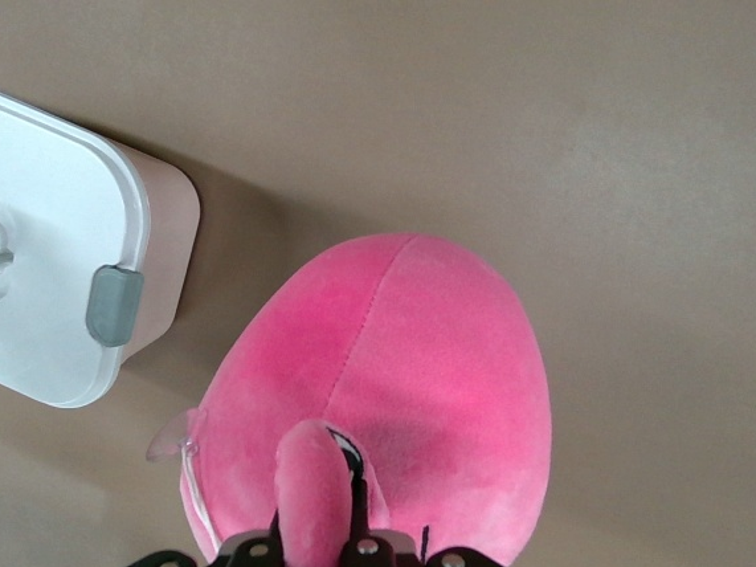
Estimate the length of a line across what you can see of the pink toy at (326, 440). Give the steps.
True span: about 14.4 cm
Endpoints: (183, 496), (540, 359)
Apparent span = sqrt((540 - 183)^2 + (496 - 359)^2) = 382 px
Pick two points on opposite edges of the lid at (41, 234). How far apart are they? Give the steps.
True span: about 23.7 cm
Endpoints: (41, 111), (41, 400)
Apparent span = 400 - 111 = 289 px
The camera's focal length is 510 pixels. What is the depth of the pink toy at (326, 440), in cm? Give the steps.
Depth = focal length * true span / apparent span = 510 * 14.4 / 382 = 19.2 cm
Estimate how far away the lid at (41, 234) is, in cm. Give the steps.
Depth = focal length * true span / apparent span = 510 * 23.7 / 289 = 41.8 cm
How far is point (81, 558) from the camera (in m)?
0.704
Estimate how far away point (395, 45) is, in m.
0.450
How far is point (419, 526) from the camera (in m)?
0.174
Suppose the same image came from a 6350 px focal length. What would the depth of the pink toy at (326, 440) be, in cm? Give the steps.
Depth = focal length * true span / apparent span = 6350 * 14.4 / 382 = 239.4 cm
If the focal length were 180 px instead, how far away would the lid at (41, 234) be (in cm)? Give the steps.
Depth = focal length * true span / apparent span = 180 * 23.7 / 289 = 14.8 cm
